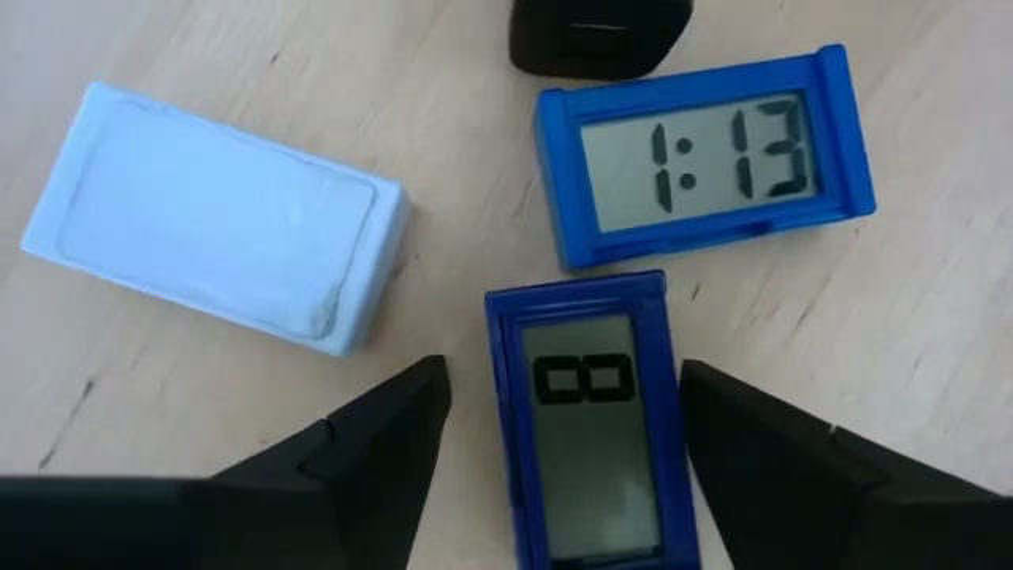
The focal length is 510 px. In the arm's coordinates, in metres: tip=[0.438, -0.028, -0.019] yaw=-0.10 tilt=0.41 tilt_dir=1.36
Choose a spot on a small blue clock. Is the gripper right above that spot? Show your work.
Small blue clock: pixel (594, 420)
Spot straight below the gripper: (558, 379)
Offset right in the picture: about 0.005 m
Offset up in the picture: about -0.006 m
Picture right, in the arm's axes = (cos(yaw), sin(yaw)) = (cos(-0.10), sin(-0.10)) = (0.995, -0.100)
Picture up, in the arm's axes = (-sin(yaw), cos(yaw)) = (0.100, 0.995)
Move = offset right * picture right + offset up * picture up = 0.005 * (0.995, -0.100) + (-0.006) * (0.100, 0.995) = (0.004, -0.006) m
Target = tip + move = (0.438, -0.028) + (0.004, -0.006) = (0.442, -0.034) m
Distance to move = sqrt(0.004^2 + (-0.006)^2) = 0.007 m
Lined up (within 0.02 m)? 0.007 < 0.02, so yes
